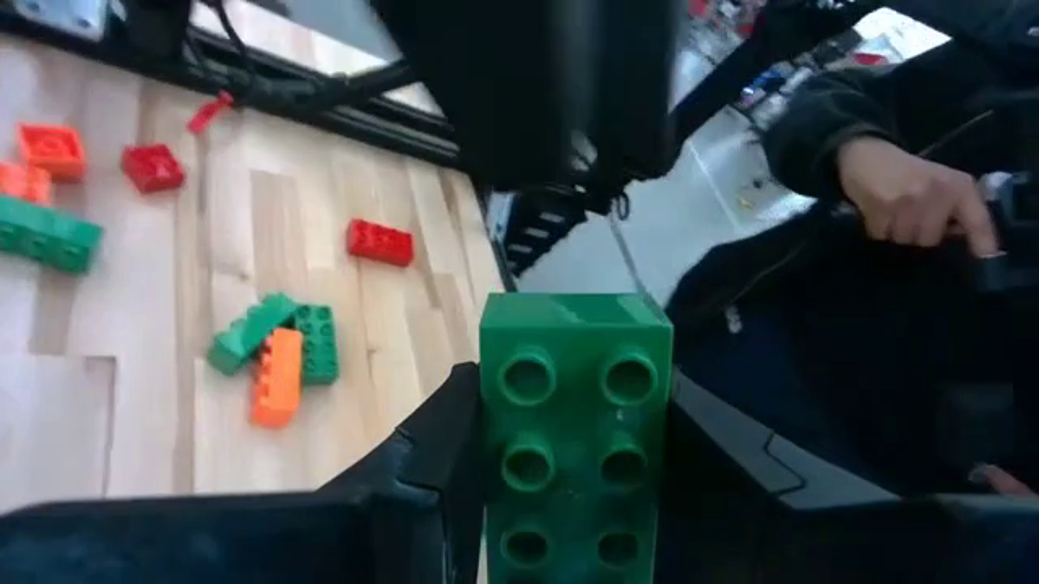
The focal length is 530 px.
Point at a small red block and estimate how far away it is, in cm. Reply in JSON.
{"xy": [380, 244], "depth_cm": 51.3}
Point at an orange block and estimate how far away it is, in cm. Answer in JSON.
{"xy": [280, 367], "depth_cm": 37.1}
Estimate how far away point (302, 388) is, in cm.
40.7
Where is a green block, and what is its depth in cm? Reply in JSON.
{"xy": [575, 349], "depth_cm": 8.4}
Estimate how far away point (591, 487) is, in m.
0.089
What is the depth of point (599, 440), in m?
0.088
